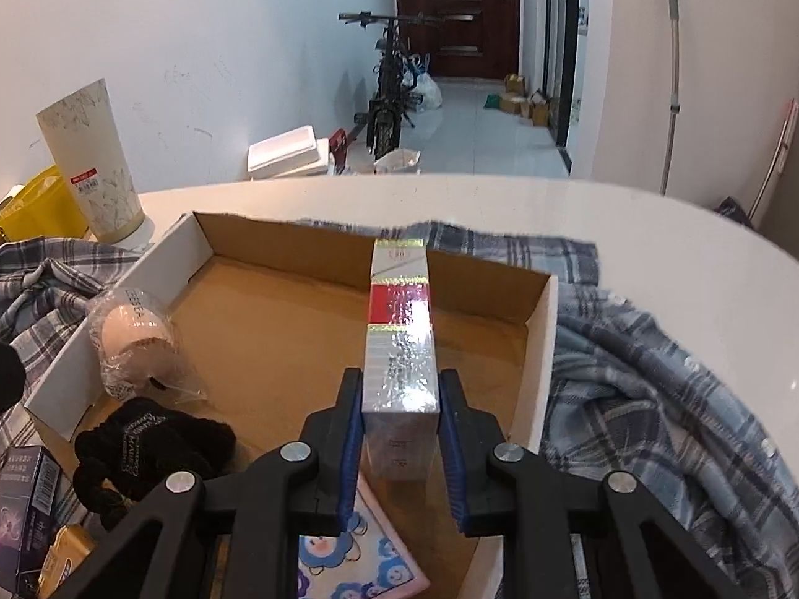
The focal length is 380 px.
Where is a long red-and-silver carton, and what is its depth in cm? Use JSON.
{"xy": [400, 340], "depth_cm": 12.5}
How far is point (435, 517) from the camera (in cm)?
13.3
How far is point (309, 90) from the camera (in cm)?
168.5
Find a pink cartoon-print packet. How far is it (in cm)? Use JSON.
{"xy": [357, 565], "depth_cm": 10.3}
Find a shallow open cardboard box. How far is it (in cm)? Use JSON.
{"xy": [543, 327], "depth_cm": 15.6}
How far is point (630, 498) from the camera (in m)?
0.06
